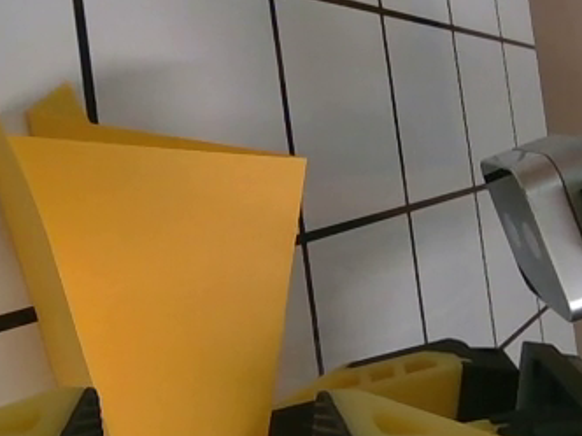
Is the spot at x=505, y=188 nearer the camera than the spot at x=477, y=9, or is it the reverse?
the spot at x=505, y=188
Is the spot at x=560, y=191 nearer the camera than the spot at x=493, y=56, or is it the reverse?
the spot at x=560, y=191
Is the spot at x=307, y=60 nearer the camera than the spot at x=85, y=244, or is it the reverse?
the spot at x=85, y=244
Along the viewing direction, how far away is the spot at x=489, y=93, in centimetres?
roughly 48.6cm
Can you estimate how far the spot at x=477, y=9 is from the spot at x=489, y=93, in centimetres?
roughly 5.8cm
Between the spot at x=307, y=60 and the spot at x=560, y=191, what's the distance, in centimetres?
roughly 14.1cm
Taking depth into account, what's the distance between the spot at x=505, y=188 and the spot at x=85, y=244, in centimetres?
roughly 10.8cm
